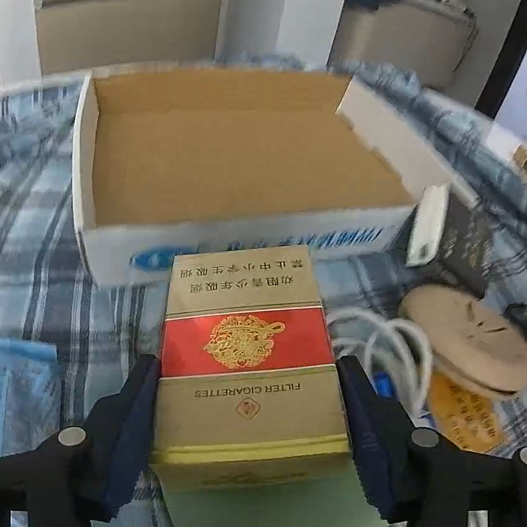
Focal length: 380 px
Any idea how wide the box at [249, 407] is? (in centimeters) Round it. 5 centimetres.
Give me the range from the camera to the box at [249, 407]. (in centimeters) Round it. 10 centimetres.
